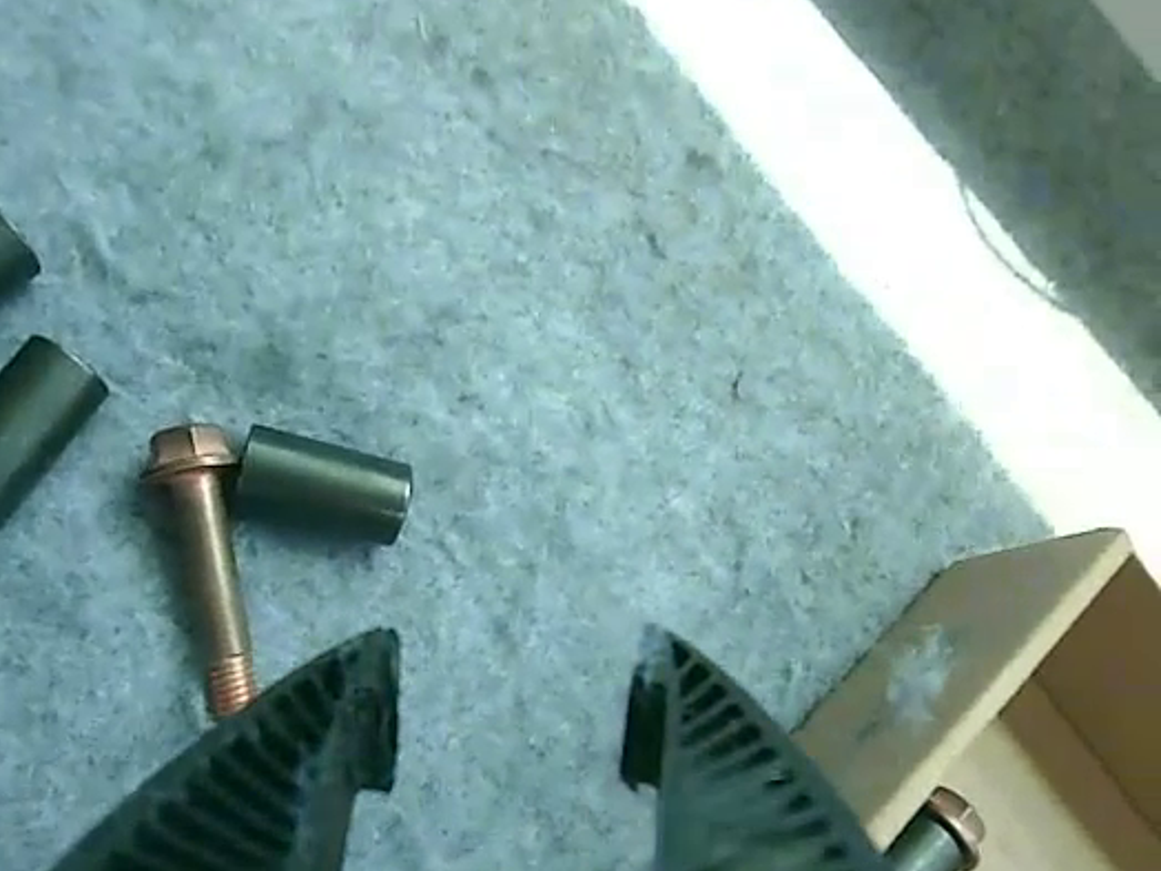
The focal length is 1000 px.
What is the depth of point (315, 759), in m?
0.10
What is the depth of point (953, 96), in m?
0.31
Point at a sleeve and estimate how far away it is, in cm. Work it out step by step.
Location: (324, 484)
Opposite edges: (239, 467), (407, 509)
Size in the image = √((407 − 239)² + (509 − 467)²) = 173 px
True size ≈ 3.4 cm
Distance from the camera = focal length × true size / size in the image = 1000 × 3.4 / 173 = 19.7 cm
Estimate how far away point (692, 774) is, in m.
0.10
